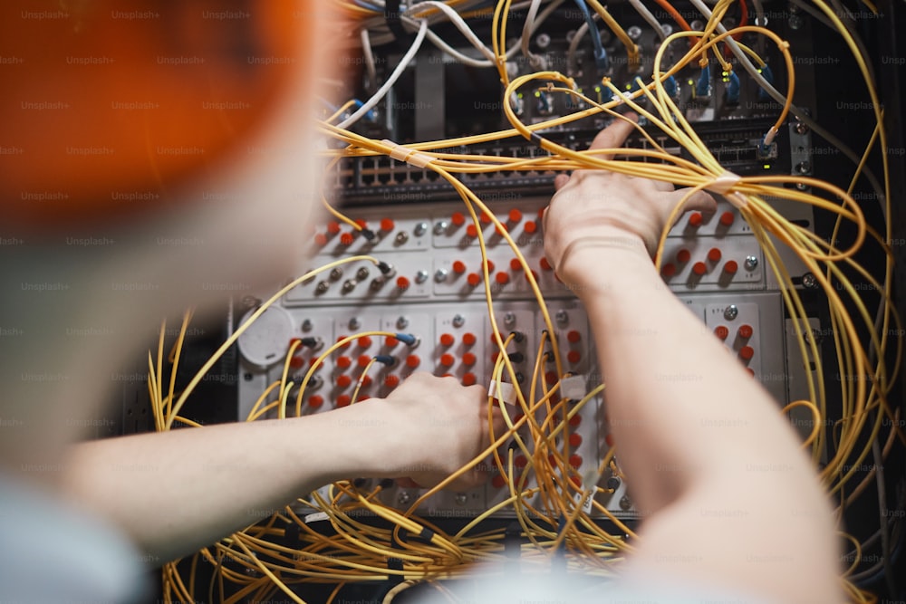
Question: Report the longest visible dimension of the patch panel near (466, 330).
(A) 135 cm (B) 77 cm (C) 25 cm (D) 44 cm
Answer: D

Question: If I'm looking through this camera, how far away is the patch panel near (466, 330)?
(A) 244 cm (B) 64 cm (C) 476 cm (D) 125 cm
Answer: B

